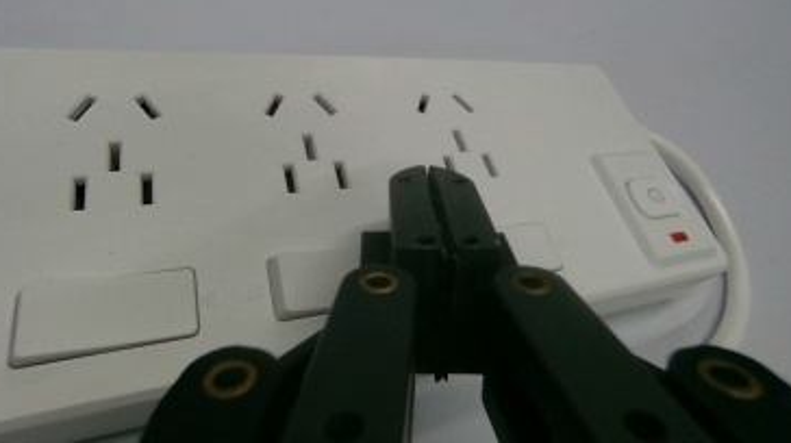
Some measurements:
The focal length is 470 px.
(1) What's the distance between the switch @ [85, 315] and the power strip @ [153, 187]? Round it.
Solution: Somewhere around 3 centimetres.
(2) Range to the power strip? Round it.
Solution: 10 centimetres or so.
(3) Range to the switch @ [85, 315]? Round it.
Solution: About 8 centimetres.
